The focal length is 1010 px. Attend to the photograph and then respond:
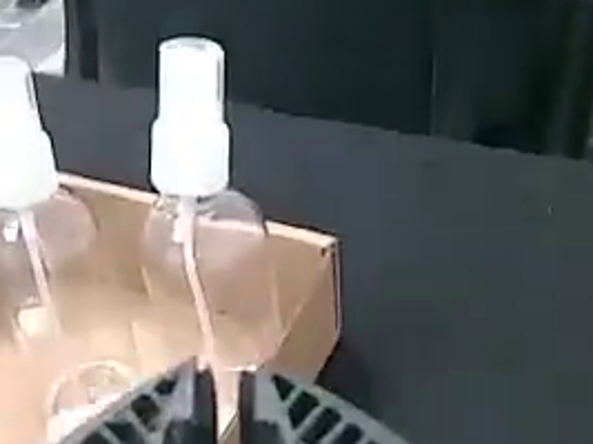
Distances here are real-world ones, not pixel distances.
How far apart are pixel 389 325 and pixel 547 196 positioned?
0.095 meters

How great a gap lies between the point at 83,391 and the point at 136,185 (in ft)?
0.405

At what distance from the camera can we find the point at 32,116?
0.284 m

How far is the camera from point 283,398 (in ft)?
0.418

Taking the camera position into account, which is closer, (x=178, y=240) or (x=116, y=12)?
(x=178, y=240)

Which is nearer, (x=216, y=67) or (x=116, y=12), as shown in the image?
(x=216, y=67)

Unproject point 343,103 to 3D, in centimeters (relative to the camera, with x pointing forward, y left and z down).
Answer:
(71.1, -3.3, -8.4)

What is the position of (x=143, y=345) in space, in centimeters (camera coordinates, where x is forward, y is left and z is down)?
(36.9, 5.6, 4.5)

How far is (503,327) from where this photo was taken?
0.368 meters

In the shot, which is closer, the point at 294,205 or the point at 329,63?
the point at 294,205

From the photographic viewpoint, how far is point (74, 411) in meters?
0.347

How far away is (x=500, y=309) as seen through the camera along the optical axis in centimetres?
37.4

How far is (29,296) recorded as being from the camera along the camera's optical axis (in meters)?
0.317

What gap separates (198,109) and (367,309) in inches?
5.43

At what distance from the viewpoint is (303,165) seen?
44.7 cm

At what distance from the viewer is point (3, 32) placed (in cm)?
204.7

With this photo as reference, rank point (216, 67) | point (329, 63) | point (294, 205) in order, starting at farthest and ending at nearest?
point (329, 63) > point (294, 205) > point (216, 67)

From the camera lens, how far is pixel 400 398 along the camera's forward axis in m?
0.348

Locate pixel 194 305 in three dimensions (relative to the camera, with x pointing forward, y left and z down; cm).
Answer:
(29.8, 3.0, 2.5)

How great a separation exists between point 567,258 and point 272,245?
0.125 metres

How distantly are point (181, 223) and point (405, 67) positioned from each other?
418 mm

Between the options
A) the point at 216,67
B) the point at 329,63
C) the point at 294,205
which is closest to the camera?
the point at 216,67

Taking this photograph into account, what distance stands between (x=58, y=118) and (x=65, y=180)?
12.8 centimetres
